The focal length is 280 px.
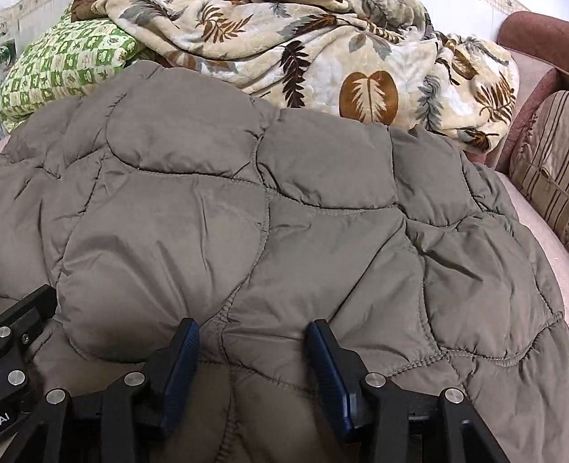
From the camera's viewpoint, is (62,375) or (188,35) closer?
(62,375)

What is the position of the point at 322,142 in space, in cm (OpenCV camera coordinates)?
(2.4, -5.4, 16.1)

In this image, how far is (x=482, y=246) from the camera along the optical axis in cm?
12.4

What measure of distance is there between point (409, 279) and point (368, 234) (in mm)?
31

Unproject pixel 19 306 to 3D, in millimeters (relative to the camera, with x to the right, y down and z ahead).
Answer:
(-117, 31, 77)

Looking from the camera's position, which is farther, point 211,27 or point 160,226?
point 211,27

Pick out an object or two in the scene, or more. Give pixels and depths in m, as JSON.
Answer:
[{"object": "crumpled leaf-print blanket", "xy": [347, 60], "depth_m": 0.440}]

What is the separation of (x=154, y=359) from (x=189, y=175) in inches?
3.60

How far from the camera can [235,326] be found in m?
0.110

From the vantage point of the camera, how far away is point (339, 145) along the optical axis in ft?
0.533

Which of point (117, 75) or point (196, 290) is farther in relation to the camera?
point (117, 75)

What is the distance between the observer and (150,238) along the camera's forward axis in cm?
11.0

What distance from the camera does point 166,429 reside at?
0.176 feet

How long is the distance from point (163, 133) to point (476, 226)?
187 mm

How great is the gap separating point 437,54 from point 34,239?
717 mm

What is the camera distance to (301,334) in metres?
0.110

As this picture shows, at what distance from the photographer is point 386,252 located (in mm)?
133

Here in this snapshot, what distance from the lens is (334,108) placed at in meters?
0.472
